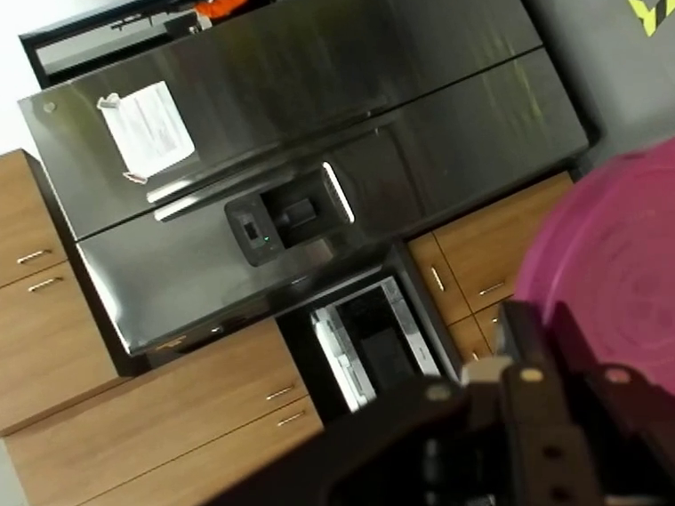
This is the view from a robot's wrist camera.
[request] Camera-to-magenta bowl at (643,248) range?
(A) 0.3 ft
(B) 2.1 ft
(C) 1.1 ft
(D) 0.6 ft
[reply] D
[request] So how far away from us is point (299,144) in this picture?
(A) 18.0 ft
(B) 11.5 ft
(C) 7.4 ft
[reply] C
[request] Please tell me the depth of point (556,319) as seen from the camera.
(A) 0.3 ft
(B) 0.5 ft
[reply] B
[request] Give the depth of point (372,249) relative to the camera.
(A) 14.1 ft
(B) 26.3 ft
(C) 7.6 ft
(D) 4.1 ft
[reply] C
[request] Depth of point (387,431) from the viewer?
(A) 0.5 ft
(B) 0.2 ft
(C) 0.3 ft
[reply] C
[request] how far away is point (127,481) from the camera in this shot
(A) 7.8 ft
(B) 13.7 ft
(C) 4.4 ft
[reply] A
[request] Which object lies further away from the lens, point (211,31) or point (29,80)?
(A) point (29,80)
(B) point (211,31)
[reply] A
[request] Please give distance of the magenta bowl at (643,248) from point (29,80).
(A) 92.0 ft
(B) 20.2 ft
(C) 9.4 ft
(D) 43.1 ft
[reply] B
